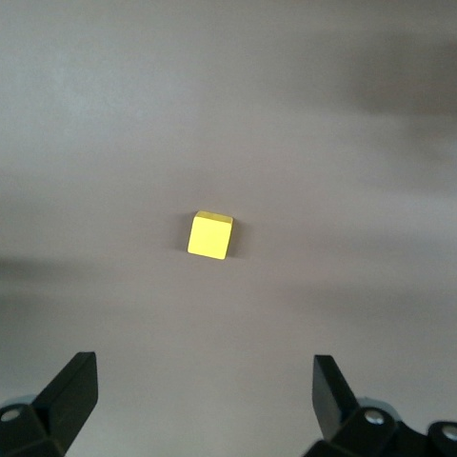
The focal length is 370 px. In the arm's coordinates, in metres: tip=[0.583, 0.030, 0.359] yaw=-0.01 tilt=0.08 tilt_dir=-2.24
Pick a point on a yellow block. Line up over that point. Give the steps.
Yellow block: at (209, 236)
Spot straight below the gripper: (235, 225)
Gap right in the picture ~ -0.032 m
Gap up in the picture ~ -0.005 m
Picture right, in the arm's axes = (cos(yaw), sin(yaw)) = (cos(-0.01), sin(-0.01)) = (1.000, -0.010)
Picture up, in the arm's axes = (-sin(yaw), cos(yaw)) = (0.010, 1.000)
Move = gap right * picture right + gap up * picture up = -0.032 * (1.000, -0.010) + (-0.005) * (0.010, 1.000) = (-0.032, -0.005) m
New position = tip + move = (0.583, 0.030) + (-0.032, -0.005) = (0.551, 0.025) m
Distance to move = sqrt((-0.032)**2 + (-0.005)**2) = 0.032 m
Lined up before the move (within 0.02 m)? 0.032 >= 0.02, so no
